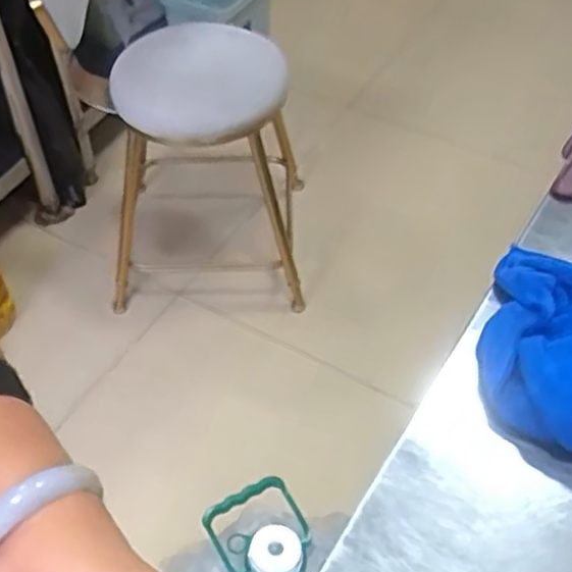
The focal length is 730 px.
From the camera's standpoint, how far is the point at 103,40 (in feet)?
7.186

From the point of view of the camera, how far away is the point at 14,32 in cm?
167.4

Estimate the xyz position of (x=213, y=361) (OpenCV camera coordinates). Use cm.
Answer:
(-17.2, 18.0, 170.0)

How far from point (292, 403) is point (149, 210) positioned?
26.49 inches

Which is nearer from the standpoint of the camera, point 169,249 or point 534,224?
point 534,224

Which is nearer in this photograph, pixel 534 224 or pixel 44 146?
pixel 534 224

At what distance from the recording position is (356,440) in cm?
153.8

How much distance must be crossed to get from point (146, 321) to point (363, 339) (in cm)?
55.1

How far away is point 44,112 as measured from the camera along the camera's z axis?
1.788 metres

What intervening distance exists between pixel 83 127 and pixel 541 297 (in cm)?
153.9

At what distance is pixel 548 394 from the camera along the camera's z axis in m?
0.502

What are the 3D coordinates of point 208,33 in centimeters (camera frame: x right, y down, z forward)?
(-17.1, -53.1, 163.5)

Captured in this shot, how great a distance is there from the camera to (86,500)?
25.8 cm

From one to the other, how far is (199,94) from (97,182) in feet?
1.616

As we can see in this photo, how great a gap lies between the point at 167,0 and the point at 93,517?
80.04 inches

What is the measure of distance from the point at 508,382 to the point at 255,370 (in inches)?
45.07

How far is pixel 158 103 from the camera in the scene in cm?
158.3

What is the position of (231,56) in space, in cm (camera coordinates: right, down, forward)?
(-11.9, -47.2, 160.3)

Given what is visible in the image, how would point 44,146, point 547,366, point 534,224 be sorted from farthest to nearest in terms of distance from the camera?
point 44,146 > point 534,224 > point 547,366

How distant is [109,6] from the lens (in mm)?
2135

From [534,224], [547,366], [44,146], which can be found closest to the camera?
[547,366]

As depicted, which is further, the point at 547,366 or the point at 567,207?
the point at 567,207

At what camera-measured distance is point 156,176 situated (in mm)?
1989
